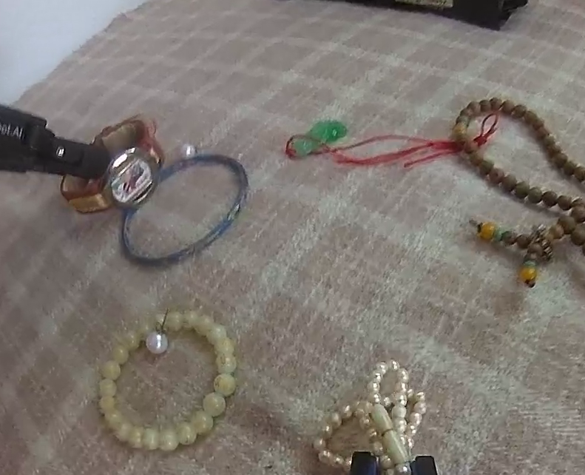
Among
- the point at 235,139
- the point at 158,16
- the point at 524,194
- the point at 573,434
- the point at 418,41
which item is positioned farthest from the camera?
the point at 158,16

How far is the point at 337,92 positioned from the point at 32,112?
0.31 m

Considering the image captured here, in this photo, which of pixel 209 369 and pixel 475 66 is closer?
pixel 209 369

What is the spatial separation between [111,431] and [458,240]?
0.505 ft

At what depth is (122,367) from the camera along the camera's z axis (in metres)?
0.17

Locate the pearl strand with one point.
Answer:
(373, 416)

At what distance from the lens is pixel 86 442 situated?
0.515 ft

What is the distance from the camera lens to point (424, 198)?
0.18 meters

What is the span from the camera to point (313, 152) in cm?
22.1

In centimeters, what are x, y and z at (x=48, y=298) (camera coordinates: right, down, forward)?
(-13.0, 2.4, 21.4)

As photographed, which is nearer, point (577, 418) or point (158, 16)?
point (577, 418)

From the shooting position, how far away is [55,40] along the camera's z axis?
44.7cm

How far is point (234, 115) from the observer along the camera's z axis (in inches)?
10.29

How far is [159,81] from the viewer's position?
0.32m

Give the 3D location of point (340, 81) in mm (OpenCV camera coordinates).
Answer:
(24, -93, 260)

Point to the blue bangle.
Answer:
(184,210)

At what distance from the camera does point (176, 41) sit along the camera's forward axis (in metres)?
0.37

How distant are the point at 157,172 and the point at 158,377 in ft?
0.38

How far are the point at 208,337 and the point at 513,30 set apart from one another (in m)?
0.28
